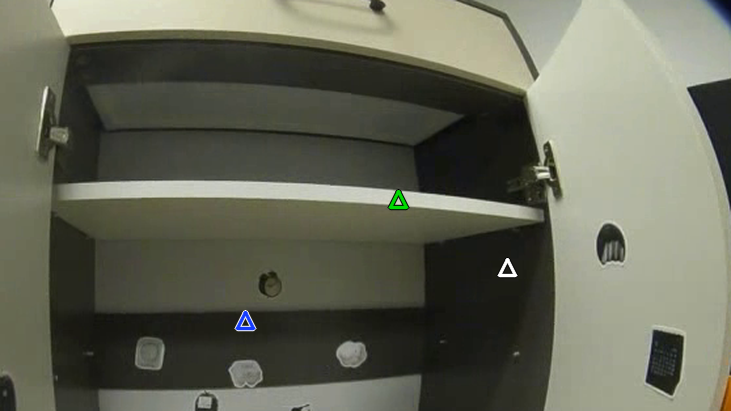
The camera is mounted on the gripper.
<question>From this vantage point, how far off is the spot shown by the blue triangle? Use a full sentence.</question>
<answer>The picture puts the spot shown by the blue triangle at a depth of 53.6 centimeters.</answer>
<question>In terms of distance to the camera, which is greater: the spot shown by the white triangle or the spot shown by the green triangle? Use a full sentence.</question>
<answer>Of the spot shown by the white triangle and the spot shown by the green triangle, the camera is farther from the spot shown by the white triangle.</answer>
